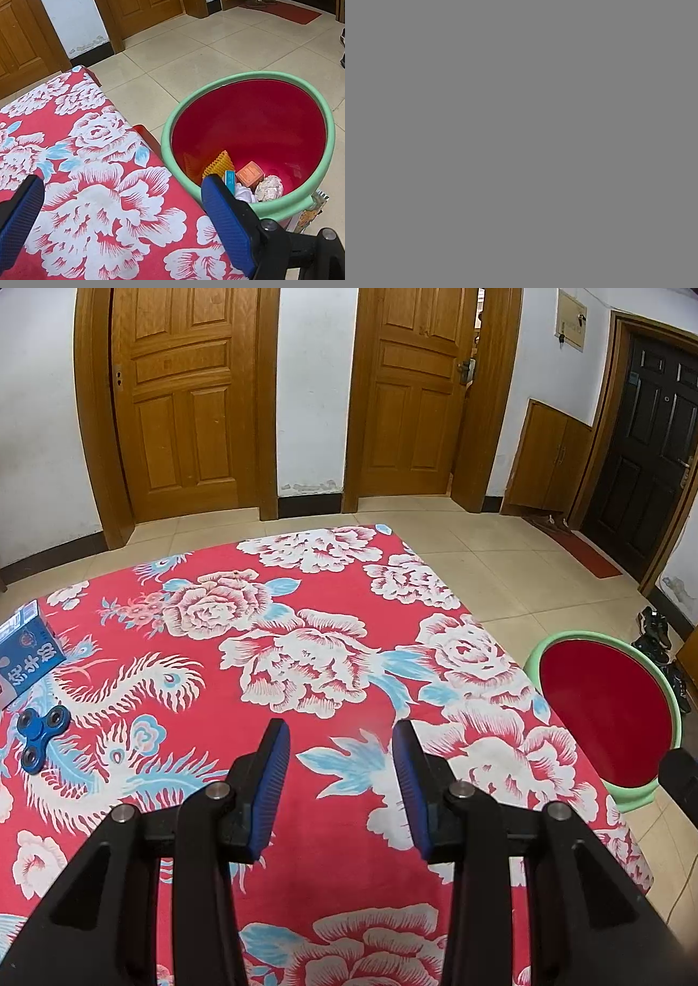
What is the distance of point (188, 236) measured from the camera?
19.5 cm

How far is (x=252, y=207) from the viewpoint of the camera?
0.766ft

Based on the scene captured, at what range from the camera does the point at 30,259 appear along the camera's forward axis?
0.192 metres

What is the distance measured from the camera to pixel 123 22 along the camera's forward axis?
1854mm

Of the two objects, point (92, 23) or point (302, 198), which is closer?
point (302, 198)

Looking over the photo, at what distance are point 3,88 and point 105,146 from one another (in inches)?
77.48

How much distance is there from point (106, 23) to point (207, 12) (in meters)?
0.966

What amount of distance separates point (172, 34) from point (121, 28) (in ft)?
1.548

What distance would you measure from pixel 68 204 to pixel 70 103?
0.682 feet

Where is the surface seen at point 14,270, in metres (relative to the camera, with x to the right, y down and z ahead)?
(-0.158, 0.150, 0.182)

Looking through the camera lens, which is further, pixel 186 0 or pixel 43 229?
pixel 186 0

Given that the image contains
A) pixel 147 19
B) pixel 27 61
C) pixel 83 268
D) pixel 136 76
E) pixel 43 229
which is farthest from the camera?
pixel 147 19

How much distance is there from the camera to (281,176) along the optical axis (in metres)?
0.471

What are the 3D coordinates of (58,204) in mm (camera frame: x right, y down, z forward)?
(-126, 78, 239)

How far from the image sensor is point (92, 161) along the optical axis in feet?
0.910

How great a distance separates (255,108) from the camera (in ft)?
1.343

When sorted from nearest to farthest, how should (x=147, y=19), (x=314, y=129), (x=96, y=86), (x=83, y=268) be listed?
(x=83, y=268) → (x=314, y=129) → (x=96, y=86) → (x=147, y=19)

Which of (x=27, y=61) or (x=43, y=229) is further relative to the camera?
(x=27, y=61)

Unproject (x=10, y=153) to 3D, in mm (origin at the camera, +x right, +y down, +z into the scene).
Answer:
(-262, 29, 317)

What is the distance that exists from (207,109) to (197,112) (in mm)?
24

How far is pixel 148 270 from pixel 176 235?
4.1cm

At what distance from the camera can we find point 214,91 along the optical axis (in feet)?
1.284

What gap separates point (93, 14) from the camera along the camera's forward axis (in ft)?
4.848
